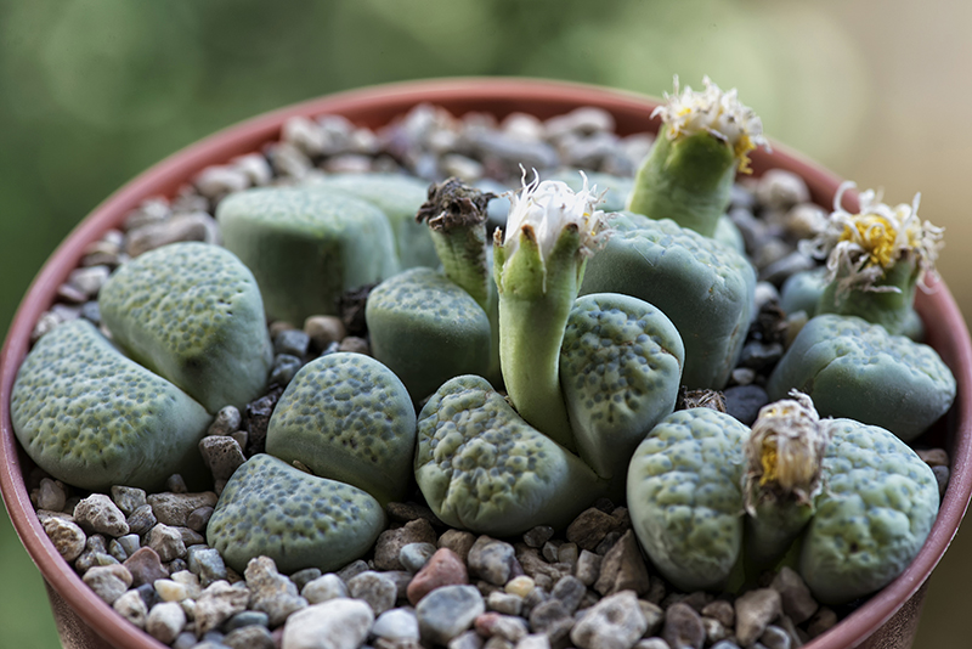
Query: the white flower at (874, 242) how wide
Result: My estimate is 1.7 cm.
Query: Distance of the gray pebble at (272, 591) from the lens?
Result: The gray pebble at (272, 591) sits about 15.2 cm away.
Query: Which sits in front relative to the camera, the flower stalk at (542, 293) or the white flower at (874, 242)?
Result: The flower stalk sits closer.
